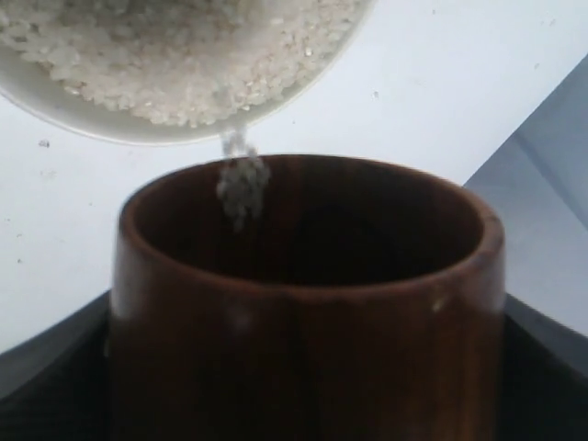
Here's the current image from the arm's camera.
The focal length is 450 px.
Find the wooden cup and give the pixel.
(308, 304)
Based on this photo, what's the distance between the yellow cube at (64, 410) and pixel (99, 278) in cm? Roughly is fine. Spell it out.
can't see any yellow cube
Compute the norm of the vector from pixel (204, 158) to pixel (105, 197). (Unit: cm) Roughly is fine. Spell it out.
six centimetres
